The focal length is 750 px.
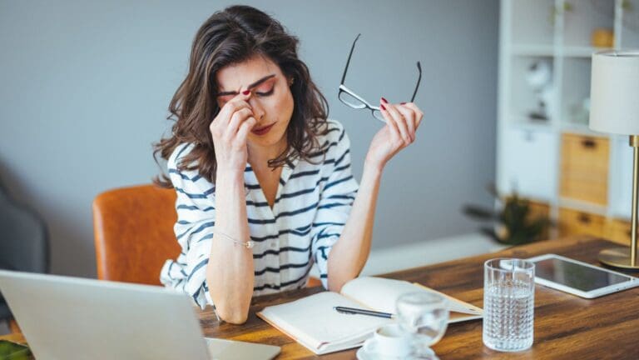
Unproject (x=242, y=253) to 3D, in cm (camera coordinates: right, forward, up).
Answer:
(-16, 151, -15)

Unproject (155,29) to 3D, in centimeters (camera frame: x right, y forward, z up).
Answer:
(-68, 311, 62)

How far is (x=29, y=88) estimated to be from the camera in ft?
9.50

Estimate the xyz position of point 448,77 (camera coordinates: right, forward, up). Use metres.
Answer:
(0.67, 3.91, 0.53)

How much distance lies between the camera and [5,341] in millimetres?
1303

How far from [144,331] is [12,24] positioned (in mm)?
2131

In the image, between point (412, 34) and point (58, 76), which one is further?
point (412, 34)

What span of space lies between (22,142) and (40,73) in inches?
10.9

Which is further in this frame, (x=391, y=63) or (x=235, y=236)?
(x=391, y=63)

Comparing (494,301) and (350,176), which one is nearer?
(494,301)

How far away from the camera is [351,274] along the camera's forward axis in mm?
1707

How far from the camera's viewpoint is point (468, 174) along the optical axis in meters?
4.12

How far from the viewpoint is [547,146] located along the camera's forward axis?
12.3ft

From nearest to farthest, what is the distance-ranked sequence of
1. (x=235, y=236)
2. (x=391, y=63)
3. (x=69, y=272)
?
1. (x=235, y=236)
2. (x=69, y=272)
3. (x=391, y=63)

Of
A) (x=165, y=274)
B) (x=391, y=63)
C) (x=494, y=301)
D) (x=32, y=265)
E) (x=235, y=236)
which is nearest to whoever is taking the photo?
(x=494, y=301)

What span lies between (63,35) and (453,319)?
2158mm

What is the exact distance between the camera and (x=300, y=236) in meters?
1.79

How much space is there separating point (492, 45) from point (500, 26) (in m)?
0.11

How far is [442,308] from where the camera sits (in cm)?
107

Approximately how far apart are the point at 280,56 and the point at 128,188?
60 centimetres

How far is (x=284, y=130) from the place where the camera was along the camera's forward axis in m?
1.76

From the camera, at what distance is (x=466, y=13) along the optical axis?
391 centimetres

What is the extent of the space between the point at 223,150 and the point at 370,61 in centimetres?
222
